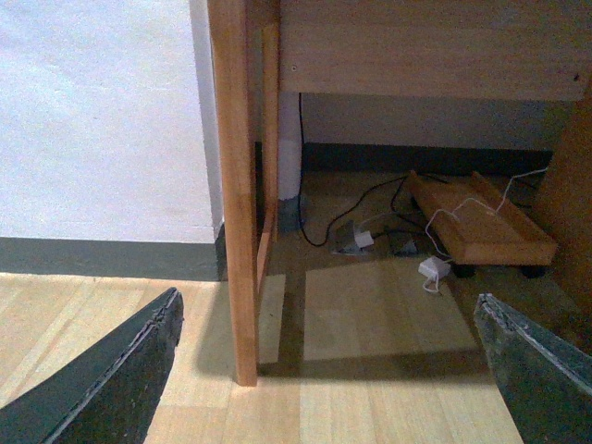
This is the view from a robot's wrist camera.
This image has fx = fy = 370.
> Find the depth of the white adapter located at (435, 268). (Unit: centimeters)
approximately 91.8cm
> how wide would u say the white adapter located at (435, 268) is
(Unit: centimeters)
approximately 6.3cm
